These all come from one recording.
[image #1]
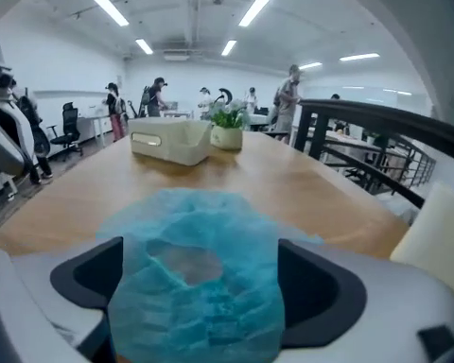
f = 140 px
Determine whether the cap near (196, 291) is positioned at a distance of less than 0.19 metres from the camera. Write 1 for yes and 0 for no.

1

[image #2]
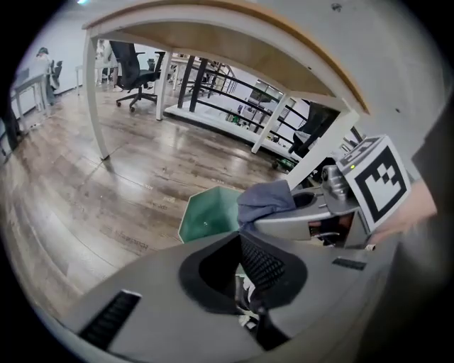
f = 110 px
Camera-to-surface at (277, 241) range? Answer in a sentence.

The depth of the surface at (277, 241) is 0.08 metres.

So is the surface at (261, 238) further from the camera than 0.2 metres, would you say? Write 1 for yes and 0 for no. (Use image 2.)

0

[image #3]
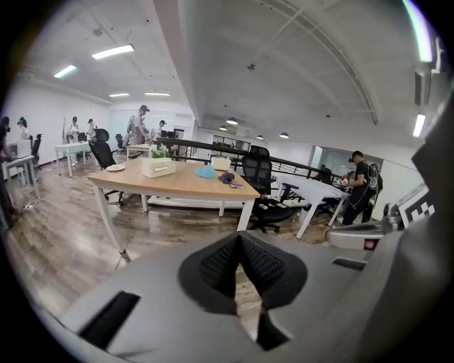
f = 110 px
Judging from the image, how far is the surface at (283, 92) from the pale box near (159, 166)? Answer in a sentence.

In the real scene, the surface at (283, 92) and the pale box near (159, 166) are separated by 4.29 metres, point to point.

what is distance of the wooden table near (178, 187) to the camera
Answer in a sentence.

The wooden table near (178, 187) sits 0.57 metres from the camera.

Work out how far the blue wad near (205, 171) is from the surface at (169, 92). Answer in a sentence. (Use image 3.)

Measured in 3D, the distance from the blue wad near (205, 171) to the surface at (169, 92) is 5.31 metres.

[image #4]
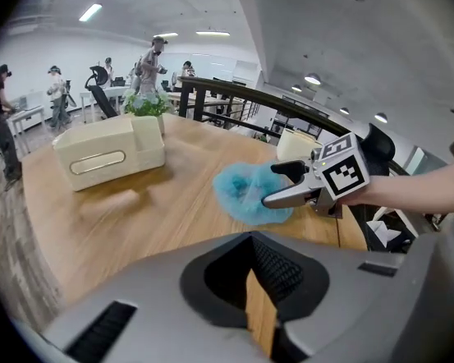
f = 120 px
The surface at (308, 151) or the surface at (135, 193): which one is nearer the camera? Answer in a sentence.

Comparing how far the surface at (308, 151) and the surface at (135, 193) are from the camera, the nearer is the surface at (135, 193).

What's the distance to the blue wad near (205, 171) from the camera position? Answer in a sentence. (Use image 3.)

The range from the camera to the blue wad near (205, 171) is 0.86 metres.

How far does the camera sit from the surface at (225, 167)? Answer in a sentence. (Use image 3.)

Along the camera's viewing axis, the surface at (225, 167) is 1.17 metres out.

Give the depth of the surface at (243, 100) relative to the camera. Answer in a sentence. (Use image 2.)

From the lens, the surface at (243, 100) is about 0.94 metres away.

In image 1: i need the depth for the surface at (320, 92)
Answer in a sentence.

Seen from the camera, the surface at (320, 92) lies at a depth of 4.12 metres.

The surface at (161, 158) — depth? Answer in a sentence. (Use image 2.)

The scene depth at the surface at (161, 158) is 0.60 metres.

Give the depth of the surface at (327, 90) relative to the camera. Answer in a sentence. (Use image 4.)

The camera is separated from the surface at (327, 90) by 3.34 metres.

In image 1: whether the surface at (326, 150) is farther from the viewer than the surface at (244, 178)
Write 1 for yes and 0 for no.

1

